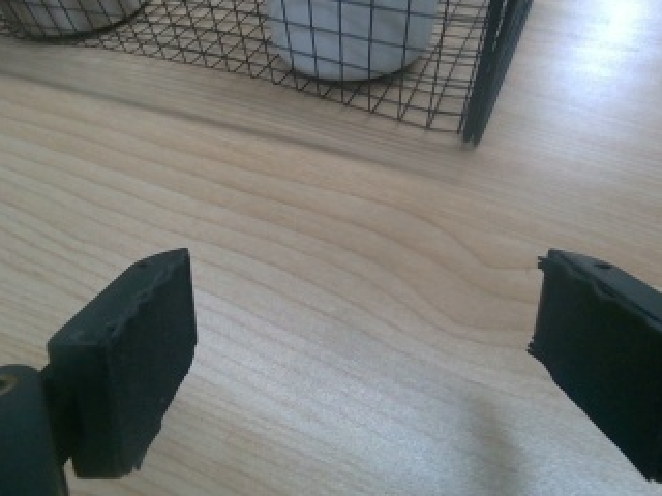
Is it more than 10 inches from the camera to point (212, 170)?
no
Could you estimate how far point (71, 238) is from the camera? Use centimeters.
16.7 centimeters
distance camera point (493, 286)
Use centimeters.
14.6 centimeters
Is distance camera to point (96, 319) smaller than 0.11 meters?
yes
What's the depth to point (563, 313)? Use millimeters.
89 millimeters
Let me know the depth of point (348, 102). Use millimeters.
210 millimeters
